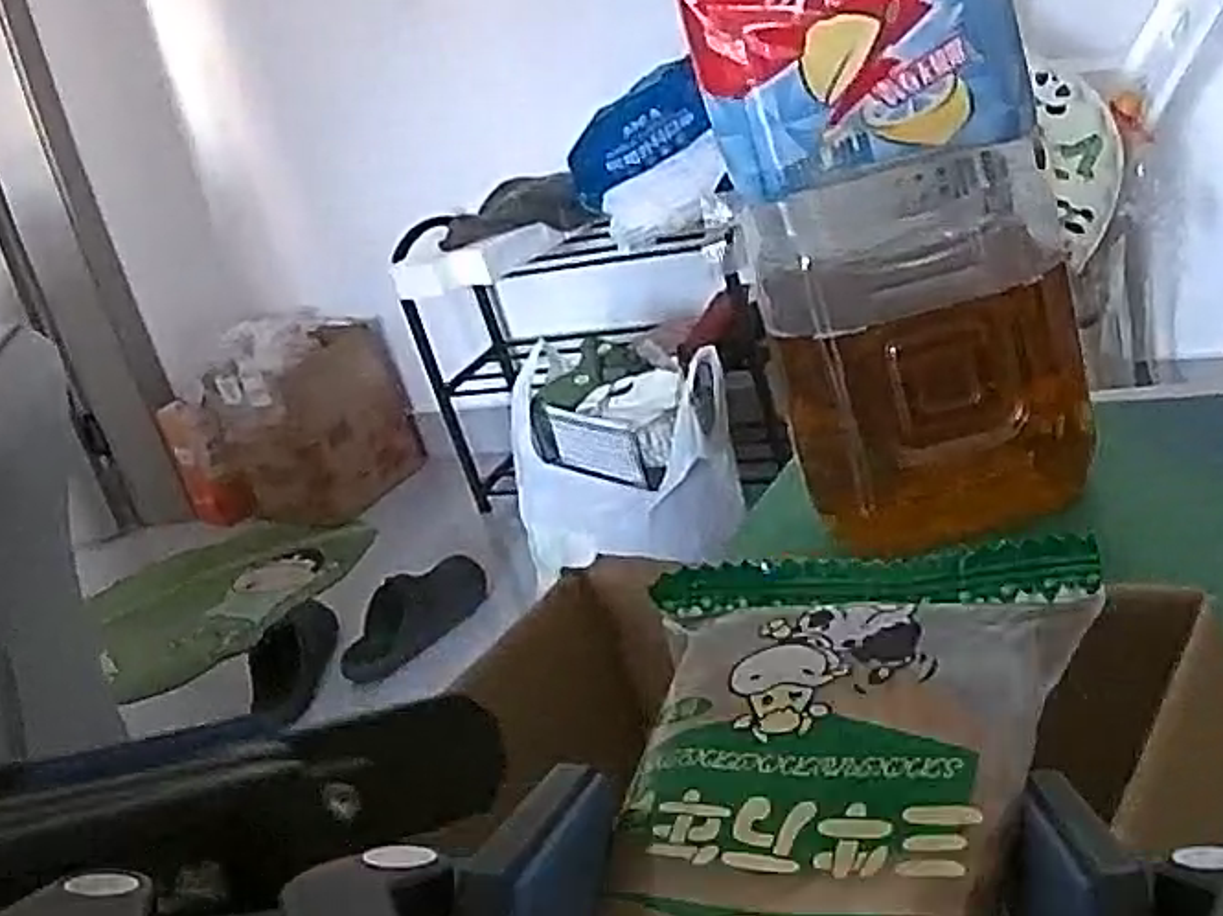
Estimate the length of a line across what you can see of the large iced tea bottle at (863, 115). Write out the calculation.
Real size ≈ 10.2 cm
Endpoints: (723, 145), (1029, 81)
Size in pixels = √((1029 - 723)² + (145 - 81)²) = 313 px
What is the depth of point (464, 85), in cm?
224.5
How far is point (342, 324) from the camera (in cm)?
256.3
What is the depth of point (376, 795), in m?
0.167
